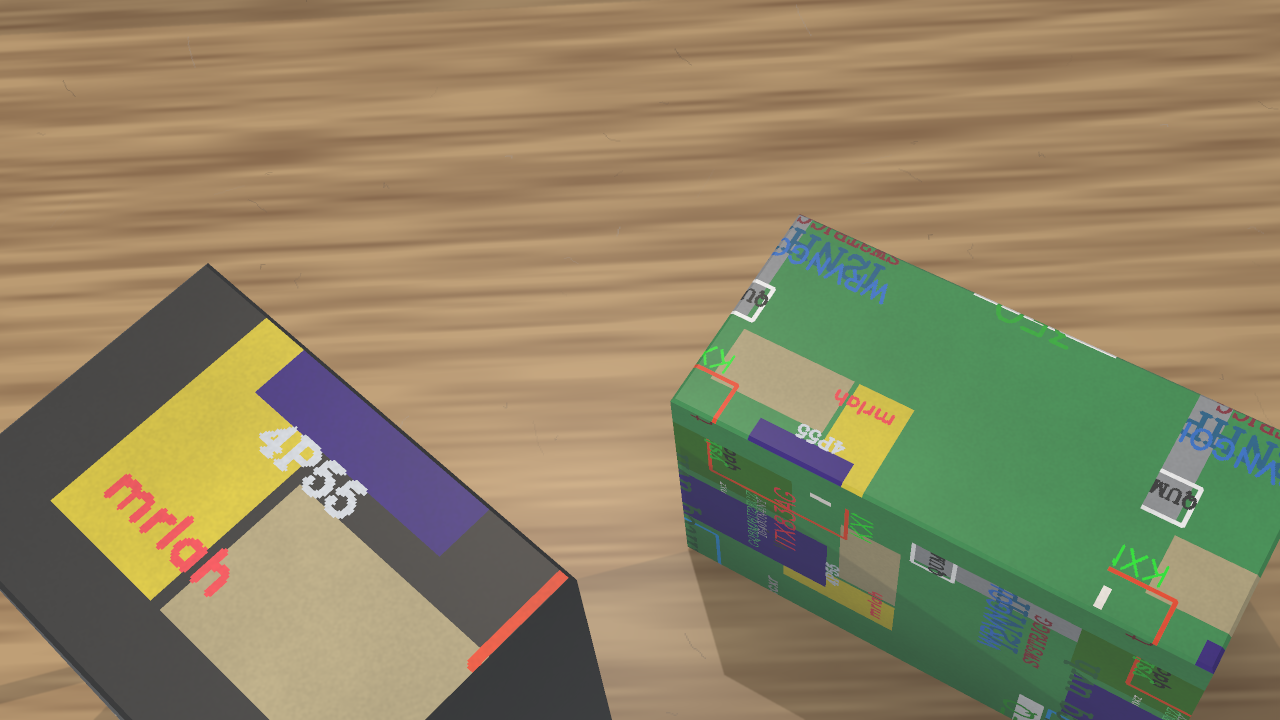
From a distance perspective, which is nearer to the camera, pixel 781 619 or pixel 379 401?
pixel 781 619

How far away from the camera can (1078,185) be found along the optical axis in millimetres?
501

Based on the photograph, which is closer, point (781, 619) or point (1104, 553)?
point (1104, 553)

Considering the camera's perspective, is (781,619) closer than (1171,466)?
No

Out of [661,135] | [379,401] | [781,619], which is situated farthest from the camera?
[661,135]

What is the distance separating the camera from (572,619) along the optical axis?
11.13 inches

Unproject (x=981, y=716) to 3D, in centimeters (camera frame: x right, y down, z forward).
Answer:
(8.1, 8.4, 42.4)

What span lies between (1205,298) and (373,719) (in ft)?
0.969

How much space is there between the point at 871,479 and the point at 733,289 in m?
0.127

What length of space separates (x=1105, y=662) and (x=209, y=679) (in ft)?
0.626

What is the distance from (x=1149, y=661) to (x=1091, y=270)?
0.154 meters

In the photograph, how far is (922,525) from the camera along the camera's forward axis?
0.369m

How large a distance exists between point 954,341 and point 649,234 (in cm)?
13.4

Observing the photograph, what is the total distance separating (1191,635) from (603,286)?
0.200 meters

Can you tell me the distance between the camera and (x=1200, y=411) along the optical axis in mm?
378

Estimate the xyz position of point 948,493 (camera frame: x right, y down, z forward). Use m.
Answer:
(0.064, 0.028, 0.372)

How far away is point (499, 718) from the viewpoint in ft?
0.931

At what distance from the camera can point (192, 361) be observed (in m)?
0.299

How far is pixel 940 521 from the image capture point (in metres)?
0.369

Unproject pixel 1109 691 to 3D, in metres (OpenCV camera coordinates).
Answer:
(0.100, 0.070, 0.381)

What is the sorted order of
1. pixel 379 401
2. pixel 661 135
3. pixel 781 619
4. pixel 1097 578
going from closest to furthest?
pixel 1097 578, pixel 781 619, pixel 379 401, pixel 661 135

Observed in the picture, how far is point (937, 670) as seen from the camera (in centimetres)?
42.5

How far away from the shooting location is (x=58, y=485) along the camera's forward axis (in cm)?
28.9
